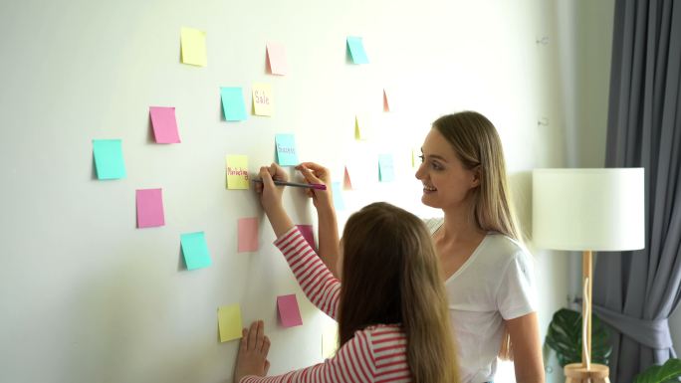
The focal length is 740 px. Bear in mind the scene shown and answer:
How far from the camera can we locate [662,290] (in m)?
3.24

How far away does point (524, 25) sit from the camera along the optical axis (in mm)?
3061

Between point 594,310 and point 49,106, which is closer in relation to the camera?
point 49,106

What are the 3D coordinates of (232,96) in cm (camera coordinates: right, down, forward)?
(-27, -24, 186)

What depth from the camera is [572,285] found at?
3477 millimetres

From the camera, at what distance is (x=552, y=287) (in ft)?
10.9

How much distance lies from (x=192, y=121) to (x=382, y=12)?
84 cm

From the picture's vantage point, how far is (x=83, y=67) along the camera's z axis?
1537 millimetres

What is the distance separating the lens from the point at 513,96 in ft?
9.82

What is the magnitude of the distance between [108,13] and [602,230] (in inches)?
80.5

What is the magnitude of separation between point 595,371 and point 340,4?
1765 mm

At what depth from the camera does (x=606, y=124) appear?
3471 mm

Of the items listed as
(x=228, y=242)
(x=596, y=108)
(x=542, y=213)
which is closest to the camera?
(x=228, y=242)

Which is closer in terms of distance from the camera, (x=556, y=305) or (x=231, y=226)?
(x=231, y=226)

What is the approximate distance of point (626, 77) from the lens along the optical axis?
3.28 meters

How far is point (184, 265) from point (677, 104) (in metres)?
2.33

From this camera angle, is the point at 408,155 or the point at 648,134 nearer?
the point at 408,155

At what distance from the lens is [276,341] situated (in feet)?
6.59

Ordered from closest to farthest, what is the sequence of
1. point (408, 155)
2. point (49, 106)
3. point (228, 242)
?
point (49, 106), point (228, 242), point (408, 155)

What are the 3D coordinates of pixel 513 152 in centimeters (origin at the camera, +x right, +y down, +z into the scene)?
(70, -16, 300)

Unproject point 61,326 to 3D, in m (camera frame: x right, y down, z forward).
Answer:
(-0.57, 0.28, 1.52)

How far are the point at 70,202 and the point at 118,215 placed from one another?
119 mm

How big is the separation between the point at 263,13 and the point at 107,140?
0.58 metres
